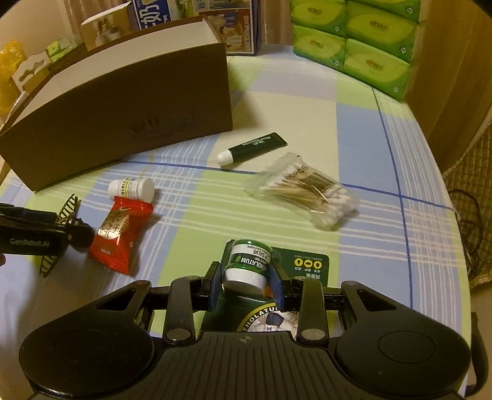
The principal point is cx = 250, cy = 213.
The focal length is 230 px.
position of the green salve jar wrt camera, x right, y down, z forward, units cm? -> (0.1, 3.0, 12.9)
